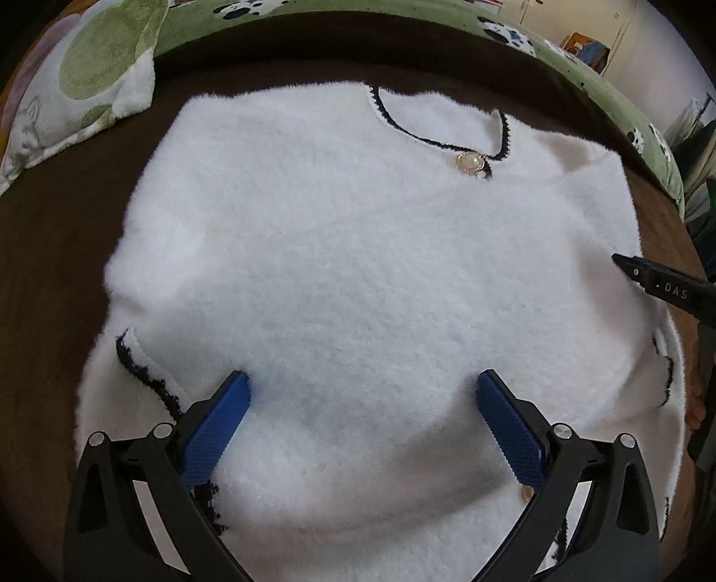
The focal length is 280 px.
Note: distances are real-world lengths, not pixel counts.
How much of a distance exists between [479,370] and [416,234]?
0.242 feet

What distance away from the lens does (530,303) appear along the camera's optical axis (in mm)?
127

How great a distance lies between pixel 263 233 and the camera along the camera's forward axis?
0.131 m

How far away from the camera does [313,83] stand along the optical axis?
242mm

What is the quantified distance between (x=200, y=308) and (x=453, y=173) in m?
0.179

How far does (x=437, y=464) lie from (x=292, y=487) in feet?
0.193

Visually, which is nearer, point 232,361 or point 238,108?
point 232,361

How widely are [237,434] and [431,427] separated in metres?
0.078

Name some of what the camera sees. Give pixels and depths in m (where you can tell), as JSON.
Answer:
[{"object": "pearl button", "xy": [470, 161], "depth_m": 0.180}, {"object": "green-and-white pillow", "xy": [85, 80]}, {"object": "fluffy white cardigan", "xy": [358, 250], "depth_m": 0.129}, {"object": "brown bedspread", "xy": [58, 250]}]

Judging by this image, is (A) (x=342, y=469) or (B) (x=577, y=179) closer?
(A) (x=342, y=469)

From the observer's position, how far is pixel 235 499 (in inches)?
3.13

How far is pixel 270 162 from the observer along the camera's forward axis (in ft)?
0.507

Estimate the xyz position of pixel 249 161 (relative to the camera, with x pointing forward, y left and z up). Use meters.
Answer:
(0.150, 0.070, 0.087)

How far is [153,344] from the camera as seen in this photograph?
0.095 meters

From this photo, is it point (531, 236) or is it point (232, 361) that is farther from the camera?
point (531, 236)

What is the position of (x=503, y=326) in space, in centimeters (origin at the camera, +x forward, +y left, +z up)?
(12.2, -7.1, -1.4)

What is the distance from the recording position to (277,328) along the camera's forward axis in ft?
0.363

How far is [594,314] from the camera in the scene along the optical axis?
12.9cm
